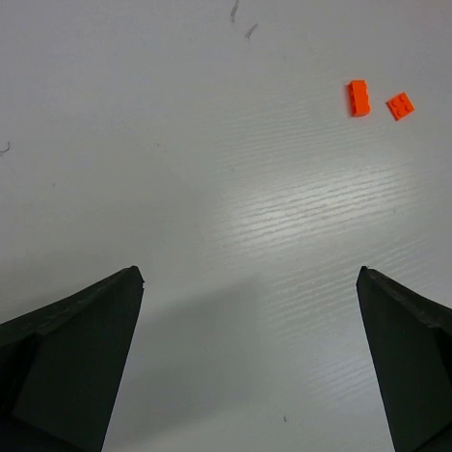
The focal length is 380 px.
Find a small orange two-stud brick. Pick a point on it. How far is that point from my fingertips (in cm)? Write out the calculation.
Where the fingertips would meet: pixel (247, 278), depth ≈ 14.9 cm
Small orange two-stud brick: pixel (358, 93), depth ≈ 26.5 cm
Forward = object depth − fingertip depth = 26.5 − 14.9 = 11.6 cm
Right of the fingertips ≈ 7.3 cm
Down from the fingertips ≈ -11.6 cm
Straight-line distance = √(forward² + right² + down²) = √(11.6² + 7.3² + (-11.6)²) = 18.0 cm
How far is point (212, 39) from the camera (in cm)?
25.0
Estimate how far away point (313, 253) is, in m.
0.256
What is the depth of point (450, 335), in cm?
8.0
